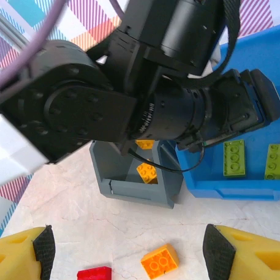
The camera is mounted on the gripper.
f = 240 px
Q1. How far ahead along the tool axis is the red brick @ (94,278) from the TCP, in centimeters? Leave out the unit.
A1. 20.1

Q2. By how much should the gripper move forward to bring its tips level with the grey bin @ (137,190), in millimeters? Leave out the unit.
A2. 271

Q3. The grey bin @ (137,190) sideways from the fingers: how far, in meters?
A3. 0.018 right

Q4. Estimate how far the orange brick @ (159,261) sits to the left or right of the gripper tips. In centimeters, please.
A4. 4.9 right

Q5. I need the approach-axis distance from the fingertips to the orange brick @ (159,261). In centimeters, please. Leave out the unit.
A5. 17.4

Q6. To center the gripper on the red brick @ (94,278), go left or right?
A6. left

